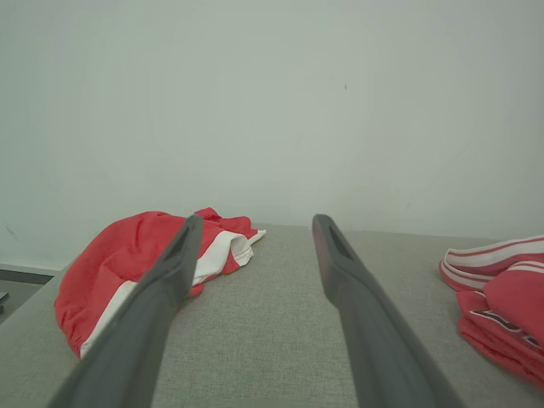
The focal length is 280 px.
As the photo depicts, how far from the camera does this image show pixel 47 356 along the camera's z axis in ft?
0.76

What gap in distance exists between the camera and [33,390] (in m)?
0.20

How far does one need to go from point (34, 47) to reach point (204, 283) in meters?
0.66

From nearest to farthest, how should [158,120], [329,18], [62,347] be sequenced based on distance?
[62,347] → [329,18] → [158,120]

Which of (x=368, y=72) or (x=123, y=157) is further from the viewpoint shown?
(x=123, y=157)

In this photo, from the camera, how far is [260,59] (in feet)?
1.84

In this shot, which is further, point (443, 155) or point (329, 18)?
point (443, 155)

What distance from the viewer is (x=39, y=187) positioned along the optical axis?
65.7cm

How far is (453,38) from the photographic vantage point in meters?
0.55

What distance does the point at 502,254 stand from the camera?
29.8 cm

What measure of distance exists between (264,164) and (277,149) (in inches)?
1.69

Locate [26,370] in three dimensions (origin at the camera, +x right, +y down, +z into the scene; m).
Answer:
(-0.222, 0.151, 0.219)

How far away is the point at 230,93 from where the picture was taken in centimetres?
58.3

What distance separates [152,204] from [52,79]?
0.35 metres

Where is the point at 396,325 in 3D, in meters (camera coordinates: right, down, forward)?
(0.028, 0.027, 0.062)

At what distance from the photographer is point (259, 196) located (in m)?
0.65

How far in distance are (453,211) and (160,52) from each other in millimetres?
736

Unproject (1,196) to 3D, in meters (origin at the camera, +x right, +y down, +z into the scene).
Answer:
(-0.721, -0.021, 0.668)

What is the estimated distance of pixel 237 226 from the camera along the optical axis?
1.424 ft

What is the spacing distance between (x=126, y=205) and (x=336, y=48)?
591 millimetres

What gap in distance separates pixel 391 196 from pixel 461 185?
152 mm

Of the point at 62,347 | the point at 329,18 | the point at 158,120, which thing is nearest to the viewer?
the point at 62,347

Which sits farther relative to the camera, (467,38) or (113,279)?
(467,38)
